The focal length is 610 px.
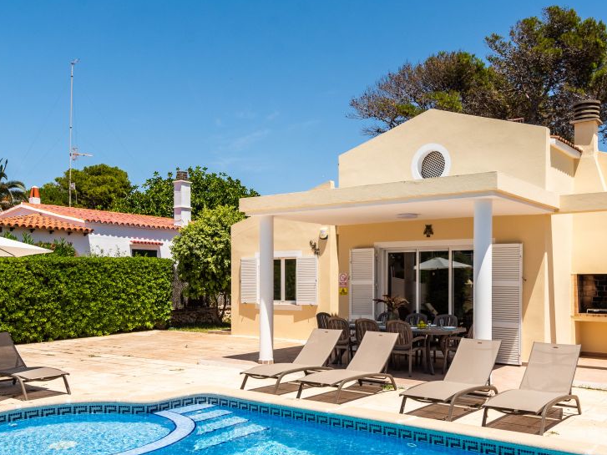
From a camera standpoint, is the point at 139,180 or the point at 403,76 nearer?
the point at 403,76

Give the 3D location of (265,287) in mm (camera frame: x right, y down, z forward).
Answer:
(-849, 1385, 13924)

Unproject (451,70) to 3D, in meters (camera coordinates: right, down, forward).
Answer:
(7.70, -8.10, 32.22)

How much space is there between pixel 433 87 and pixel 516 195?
2299cm

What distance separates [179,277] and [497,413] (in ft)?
54.7

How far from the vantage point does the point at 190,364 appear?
45.6 ft

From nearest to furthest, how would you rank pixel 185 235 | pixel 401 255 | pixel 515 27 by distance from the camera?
pixel 401 255 → pixel 185 235 → pixel 515 27

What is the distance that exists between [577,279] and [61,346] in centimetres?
1445

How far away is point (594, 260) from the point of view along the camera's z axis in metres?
14.6

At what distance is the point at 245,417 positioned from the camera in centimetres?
943

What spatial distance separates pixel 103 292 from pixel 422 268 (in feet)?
36.1

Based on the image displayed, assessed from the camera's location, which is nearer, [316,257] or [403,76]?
[316,257]

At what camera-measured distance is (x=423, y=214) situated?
1367 centimetres

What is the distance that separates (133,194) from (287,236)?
26228 millimetres

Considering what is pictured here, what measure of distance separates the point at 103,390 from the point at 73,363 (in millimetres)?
4064

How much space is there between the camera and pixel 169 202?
39931 millimetres

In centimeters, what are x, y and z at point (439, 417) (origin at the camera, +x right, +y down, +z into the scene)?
(195, 272, 851)

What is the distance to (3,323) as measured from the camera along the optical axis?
59.3 feet

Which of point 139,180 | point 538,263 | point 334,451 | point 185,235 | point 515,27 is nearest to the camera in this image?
point 334,451

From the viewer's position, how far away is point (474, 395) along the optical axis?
386 inches

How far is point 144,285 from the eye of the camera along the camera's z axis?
22.0 meters

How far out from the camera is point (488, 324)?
36.6 ft

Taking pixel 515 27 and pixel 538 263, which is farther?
pixel 515 27
